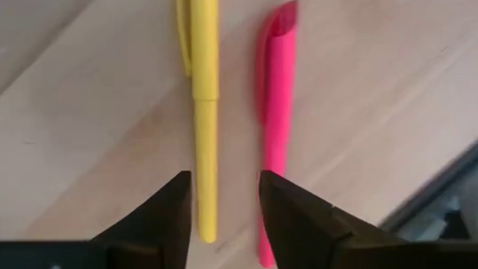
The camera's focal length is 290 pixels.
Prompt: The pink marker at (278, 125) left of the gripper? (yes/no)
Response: no

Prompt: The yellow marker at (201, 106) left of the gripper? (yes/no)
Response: yes

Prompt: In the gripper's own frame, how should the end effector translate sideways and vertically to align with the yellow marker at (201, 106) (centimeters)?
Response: The alignment correction needed for the yellow marker at (201, 106) in the gripper's frame is 1.0 cm left and 2.5 cm up.

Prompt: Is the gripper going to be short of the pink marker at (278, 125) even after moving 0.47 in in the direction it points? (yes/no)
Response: yes

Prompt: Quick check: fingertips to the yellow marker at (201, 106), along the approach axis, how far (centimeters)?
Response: The forward offset of the yellow marker at (201, 106) from the gripper's fingertips along the approach axis is 2.4 cm.

